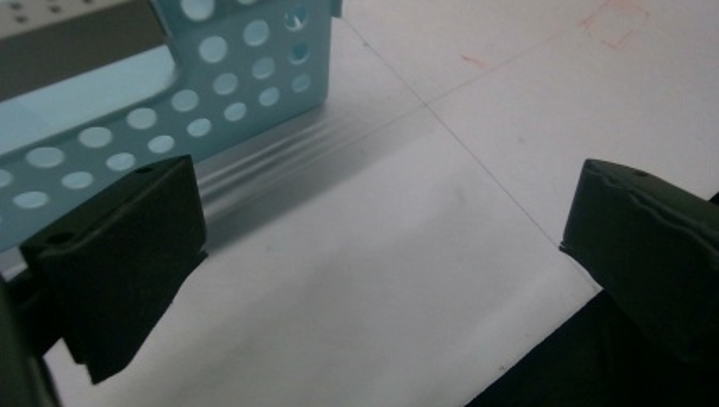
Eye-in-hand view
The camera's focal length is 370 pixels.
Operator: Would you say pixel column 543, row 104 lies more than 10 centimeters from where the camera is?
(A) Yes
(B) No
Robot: A
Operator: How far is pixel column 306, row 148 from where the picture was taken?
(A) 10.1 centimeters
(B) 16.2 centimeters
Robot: B
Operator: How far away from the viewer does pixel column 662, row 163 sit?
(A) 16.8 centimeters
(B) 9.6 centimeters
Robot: A
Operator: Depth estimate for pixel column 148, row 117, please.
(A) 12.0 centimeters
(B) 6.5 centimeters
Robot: A
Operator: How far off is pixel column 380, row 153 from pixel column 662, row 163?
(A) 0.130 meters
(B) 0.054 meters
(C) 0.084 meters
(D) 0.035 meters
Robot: A
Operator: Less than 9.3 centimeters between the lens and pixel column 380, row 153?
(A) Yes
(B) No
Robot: B
